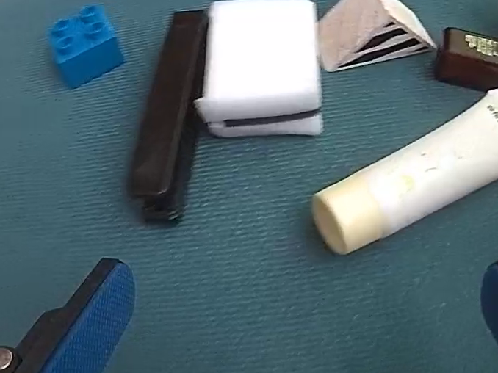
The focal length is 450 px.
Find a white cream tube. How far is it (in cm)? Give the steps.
Position in the image: (426, 176)
Edges: (404, 147), (439, 209)
Span in pixels = sqrt((439 - 404)^2 + (209 - 147)^2) = 71 px
Physical span ≈ 2.6 cm
Distance = focal length * physical span / span in pixels = 450 * 2.6 / 71 = 16.5 cm
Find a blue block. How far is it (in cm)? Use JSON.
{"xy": [86, 51], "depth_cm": 19.1}
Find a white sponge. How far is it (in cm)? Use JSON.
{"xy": [262, 66], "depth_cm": 17.0}
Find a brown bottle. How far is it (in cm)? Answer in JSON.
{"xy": [492, 62], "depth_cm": 18.6}
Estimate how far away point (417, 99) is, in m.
0.196
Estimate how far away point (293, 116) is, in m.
0.172
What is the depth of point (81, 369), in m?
0.077
